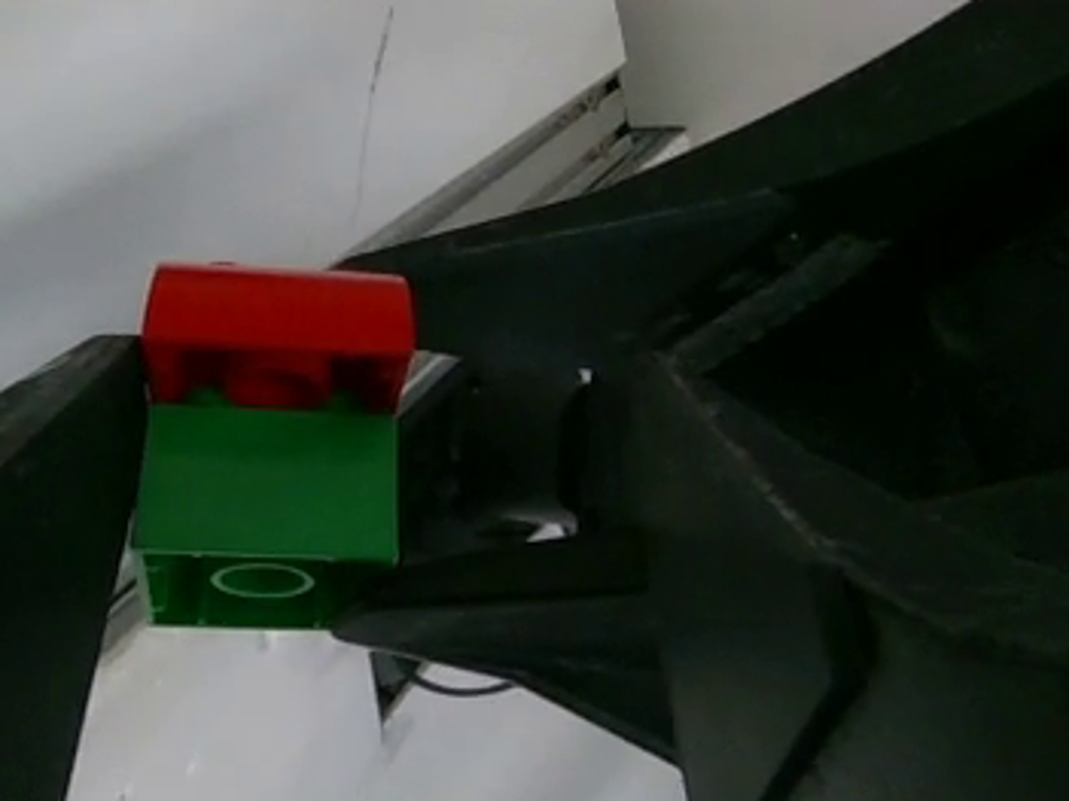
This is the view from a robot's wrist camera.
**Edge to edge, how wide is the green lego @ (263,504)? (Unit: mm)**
31 mm wide.

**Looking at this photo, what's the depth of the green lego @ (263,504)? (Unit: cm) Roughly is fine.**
Roughly 14 cm from the viewpoint.

